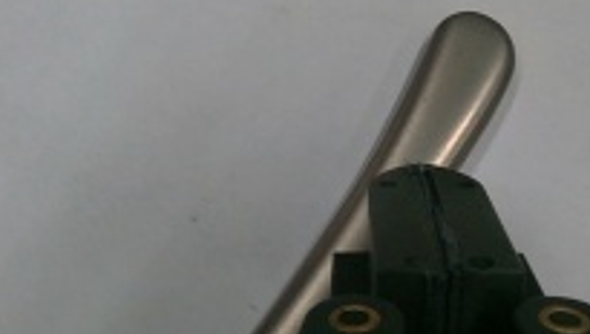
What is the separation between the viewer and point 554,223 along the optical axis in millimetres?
111

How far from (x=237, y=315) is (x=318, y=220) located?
2.2 cm

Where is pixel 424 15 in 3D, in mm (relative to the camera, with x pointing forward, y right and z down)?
(135, 29, -33)

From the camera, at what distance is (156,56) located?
13.7cm

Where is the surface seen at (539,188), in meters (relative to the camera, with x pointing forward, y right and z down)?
(0.115, 0.047, 0.004)

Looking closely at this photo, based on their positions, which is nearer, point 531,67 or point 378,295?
point 378,295

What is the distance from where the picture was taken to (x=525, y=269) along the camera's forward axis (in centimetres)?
7.3

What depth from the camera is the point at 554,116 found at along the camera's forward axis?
121 millimetres

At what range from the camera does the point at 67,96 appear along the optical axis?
13.5 cm

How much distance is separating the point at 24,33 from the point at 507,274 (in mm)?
118

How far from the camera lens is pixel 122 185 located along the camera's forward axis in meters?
0.124

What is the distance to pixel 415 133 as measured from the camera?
0.102 meters

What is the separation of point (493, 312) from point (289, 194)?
0.180 feet

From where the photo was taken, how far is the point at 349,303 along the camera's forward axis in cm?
7.2

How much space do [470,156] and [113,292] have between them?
0.221ft

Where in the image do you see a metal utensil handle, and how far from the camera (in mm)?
[433, 105], 105 mm

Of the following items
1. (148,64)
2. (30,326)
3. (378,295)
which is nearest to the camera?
(378,295)

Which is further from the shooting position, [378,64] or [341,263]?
[378,64]
